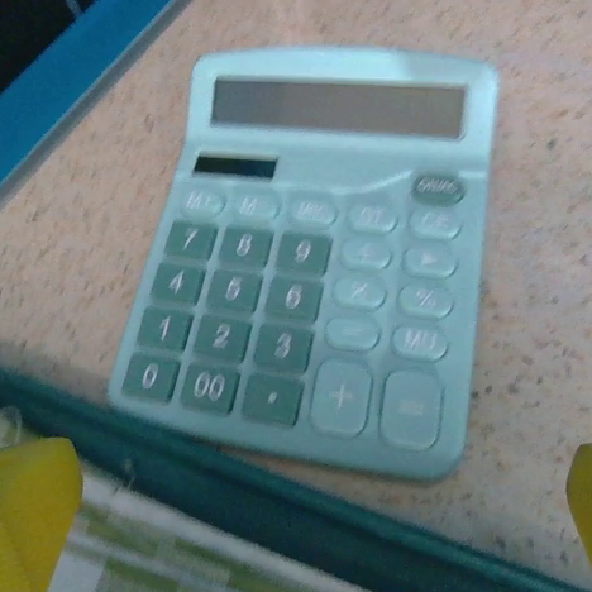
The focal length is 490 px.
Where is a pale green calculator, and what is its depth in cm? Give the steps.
Position in the image: (301, 326)
Edges: (280, 453), (345, 48)
Size in the image = sqrt((345 - 280)^2 + (453 - 48)^2) = 410 px
Actual size ≈ 14.5 cm
Depth = focal length * actual size / size in the image = 490 * 14.5 / 410 = 17.3 cm
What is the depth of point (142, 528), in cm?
14.6
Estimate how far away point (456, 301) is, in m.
0.16
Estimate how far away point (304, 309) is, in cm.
16.4
